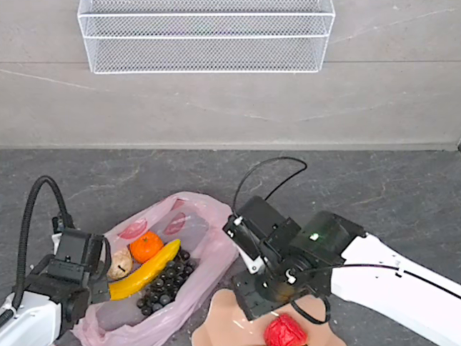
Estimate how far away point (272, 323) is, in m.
0.882
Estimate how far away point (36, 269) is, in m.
0.710
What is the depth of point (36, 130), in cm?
123.4
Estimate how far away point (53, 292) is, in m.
0.635
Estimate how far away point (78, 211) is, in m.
1.119
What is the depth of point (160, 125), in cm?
122.6
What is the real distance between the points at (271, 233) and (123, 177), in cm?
61.9
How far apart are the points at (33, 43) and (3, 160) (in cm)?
30.8
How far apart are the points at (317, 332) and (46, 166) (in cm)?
70.9
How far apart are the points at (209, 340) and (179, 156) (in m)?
0.475
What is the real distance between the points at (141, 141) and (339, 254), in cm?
79.4
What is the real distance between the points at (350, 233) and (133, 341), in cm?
45.3
